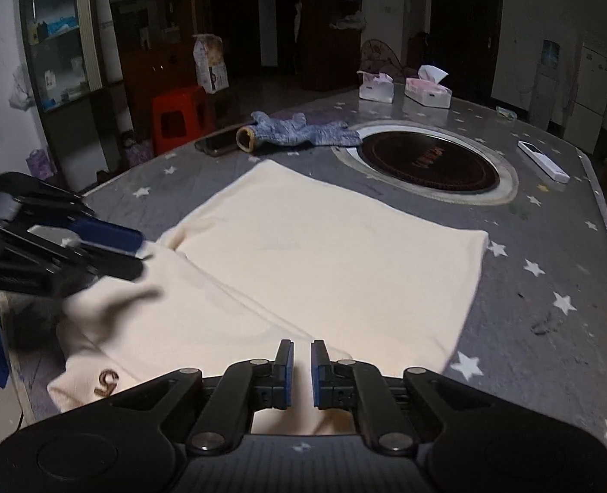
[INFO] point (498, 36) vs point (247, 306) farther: Point (498, 36)
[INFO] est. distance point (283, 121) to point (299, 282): 347 mm
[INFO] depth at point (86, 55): 1142 mm
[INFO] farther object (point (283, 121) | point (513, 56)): Point (513, 56)
